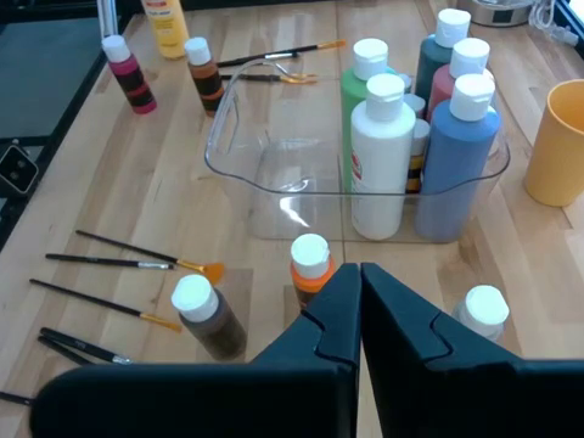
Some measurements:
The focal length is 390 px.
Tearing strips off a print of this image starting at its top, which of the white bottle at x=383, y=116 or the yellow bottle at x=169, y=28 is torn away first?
the yellow bottle
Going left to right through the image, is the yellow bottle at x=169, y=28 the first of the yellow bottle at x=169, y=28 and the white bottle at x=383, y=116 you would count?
yes
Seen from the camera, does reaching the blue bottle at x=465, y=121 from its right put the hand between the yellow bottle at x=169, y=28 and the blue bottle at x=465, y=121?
no
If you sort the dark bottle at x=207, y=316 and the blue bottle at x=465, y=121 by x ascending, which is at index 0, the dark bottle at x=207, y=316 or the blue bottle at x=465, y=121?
the dark bottle
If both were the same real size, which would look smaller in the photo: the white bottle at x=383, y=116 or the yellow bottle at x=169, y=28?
the yellow bottle
